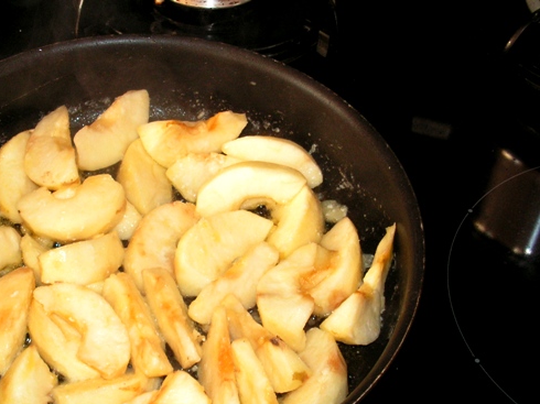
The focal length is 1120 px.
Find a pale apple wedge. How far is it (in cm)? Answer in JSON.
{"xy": [364, 301], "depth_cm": 52.1}
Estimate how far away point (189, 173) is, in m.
0.598
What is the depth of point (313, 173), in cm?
59.1
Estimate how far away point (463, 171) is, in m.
0.606
